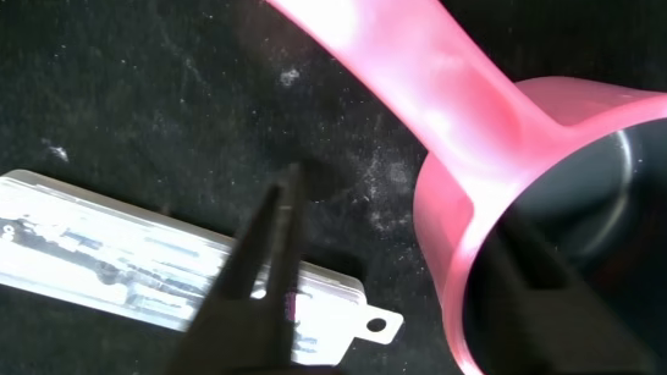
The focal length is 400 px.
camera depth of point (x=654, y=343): 11.2 cm.
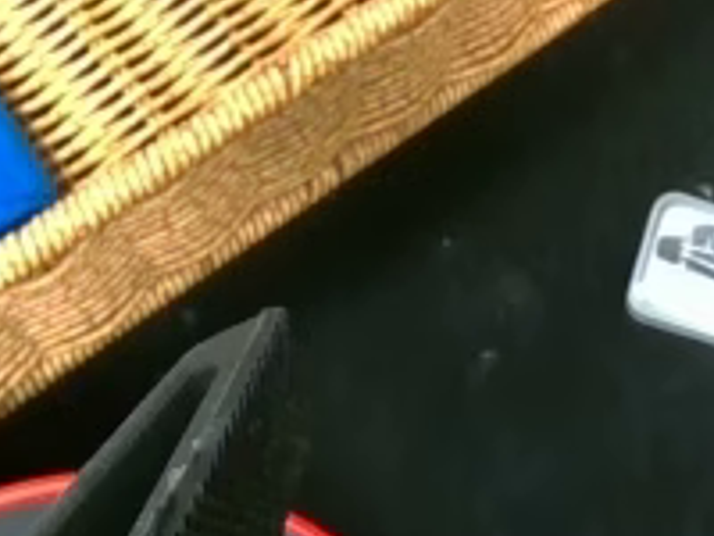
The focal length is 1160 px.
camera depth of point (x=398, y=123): 31.9 cm.
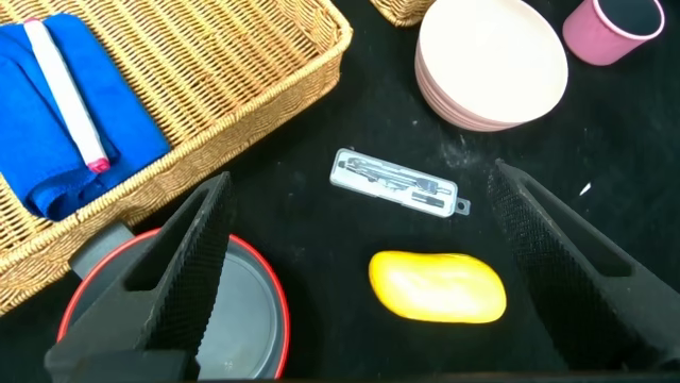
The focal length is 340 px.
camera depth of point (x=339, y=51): 30.4 cm.
